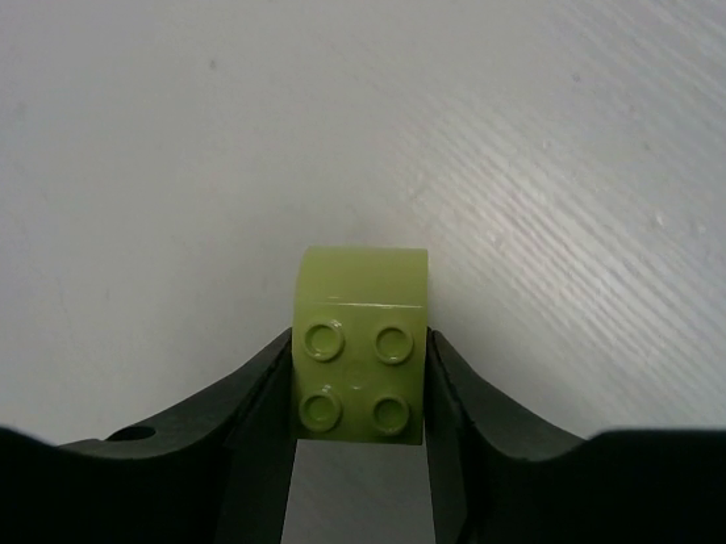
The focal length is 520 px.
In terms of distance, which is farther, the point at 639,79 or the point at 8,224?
the point at 8,224

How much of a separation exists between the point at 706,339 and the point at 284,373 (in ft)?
0.38

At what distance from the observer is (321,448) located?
0.523ft

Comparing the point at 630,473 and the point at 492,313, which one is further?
the point at 492,313

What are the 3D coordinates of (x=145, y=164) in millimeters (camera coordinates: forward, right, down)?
(178, -73, -36)

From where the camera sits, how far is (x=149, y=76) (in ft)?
0.59

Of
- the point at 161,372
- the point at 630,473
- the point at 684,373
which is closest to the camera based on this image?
the point at 630,473

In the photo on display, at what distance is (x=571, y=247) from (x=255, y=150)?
0.10 m

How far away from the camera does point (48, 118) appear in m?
0.19

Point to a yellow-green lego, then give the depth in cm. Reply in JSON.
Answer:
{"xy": [362, 360], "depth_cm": 11.8}

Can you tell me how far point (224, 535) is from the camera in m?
0.07

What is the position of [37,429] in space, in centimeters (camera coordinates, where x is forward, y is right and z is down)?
(18.0, -11.3, 5.5)

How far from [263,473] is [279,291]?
7.8 centimetres

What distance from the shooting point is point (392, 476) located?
15.5 cm

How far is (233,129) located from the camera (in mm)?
172

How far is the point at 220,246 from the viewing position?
0.17 m

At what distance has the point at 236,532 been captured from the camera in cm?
7.7

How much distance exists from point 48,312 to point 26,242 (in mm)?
26
